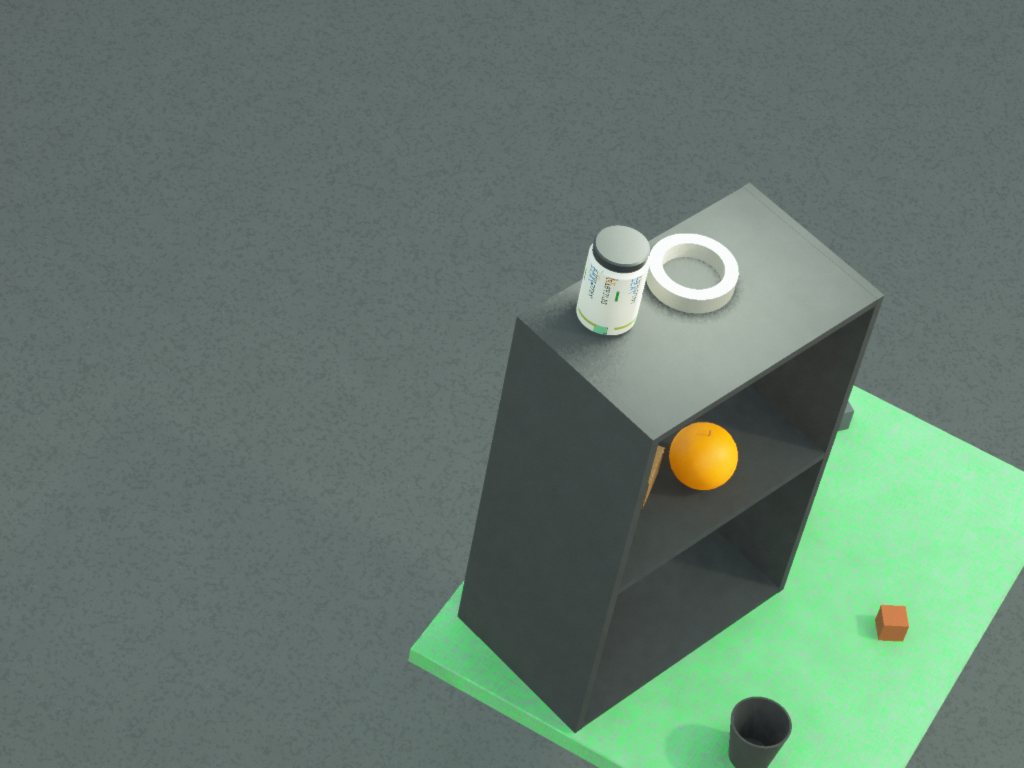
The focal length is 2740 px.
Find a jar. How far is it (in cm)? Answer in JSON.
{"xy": [613, 280], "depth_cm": 307.5}
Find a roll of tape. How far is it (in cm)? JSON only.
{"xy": [686, 295], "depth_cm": 317.5}
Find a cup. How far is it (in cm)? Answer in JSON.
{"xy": [757, 732], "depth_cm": 350.1}
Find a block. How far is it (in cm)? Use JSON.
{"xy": [892, 623], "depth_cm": 362.5}
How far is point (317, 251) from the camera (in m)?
5.246
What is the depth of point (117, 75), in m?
5.494
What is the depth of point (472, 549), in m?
3.471
